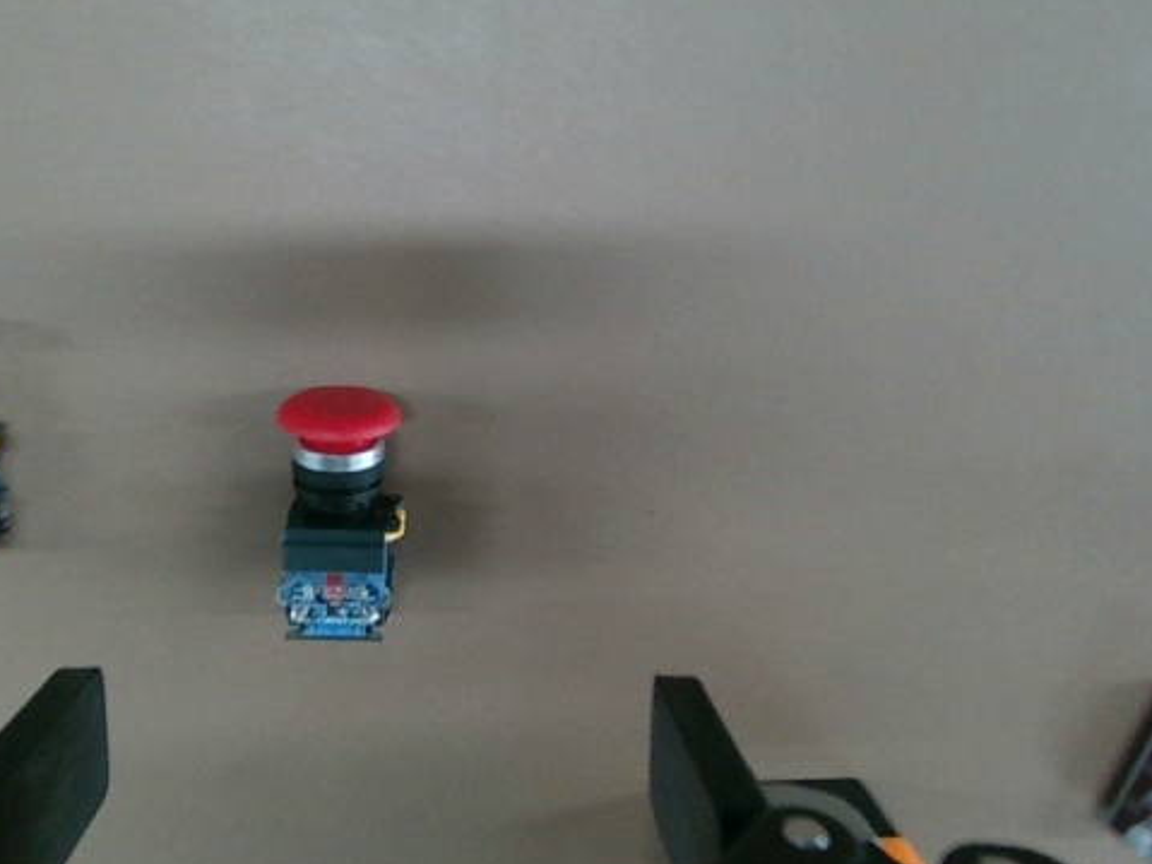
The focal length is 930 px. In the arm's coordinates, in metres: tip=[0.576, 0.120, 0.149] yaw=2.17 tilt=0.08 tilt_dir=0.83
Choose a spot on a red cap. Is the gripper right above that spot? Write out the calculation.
Red cap: at (333, 417)
Spot straight below the gripper: (403, 447)
Error right in the picture ≈ -0.021 m
Error up in the picture ≈ 0.017 m
Picture right, in the arm's axes = (cos(yaw), sin(yaw)) = (cos(2.17), sin(2.17)) = (-0.564, 0.826)
Picture up, in the arm's axes = (-sin(yaw), cos(yaw)) = (-0.826, -0.564)
Move = error right · picture right + error up · picture up = -0.021 · (-0.564, 0.826) + 0.017 · (-0.826, -0.564) = (-0.002, -0.027) m
Target = tip + move = (0.576, 0.120) + (-0.002, -0.027) = (0.574, 0.093) m
Distance to move = √((-0.002)² + (-0.027)²) = 0.027 m
Lined up (within 0.02 m)? 0.027 ≥ 0.02, so no
